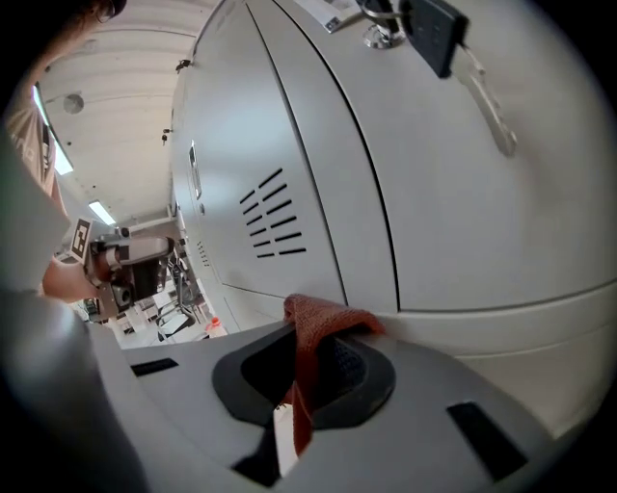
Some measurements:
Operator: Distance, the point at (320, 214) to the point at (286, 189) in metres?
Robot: 0.029
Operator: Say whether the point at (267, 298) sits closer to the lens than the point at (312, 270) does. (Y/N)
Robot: N.
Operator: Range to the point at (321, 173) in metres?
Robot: 0.073
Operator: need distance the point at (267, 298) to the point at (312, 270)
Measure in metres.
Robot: 0.083
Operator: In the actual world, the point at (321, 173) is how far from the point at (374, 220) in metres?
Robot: 0.037
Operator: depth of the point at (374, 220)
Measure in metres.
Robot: 0.064
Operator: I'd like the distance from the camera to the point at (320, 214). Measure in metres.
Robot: 0.081
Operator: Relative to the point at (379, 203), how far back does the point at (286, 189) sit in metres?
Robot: 0.029
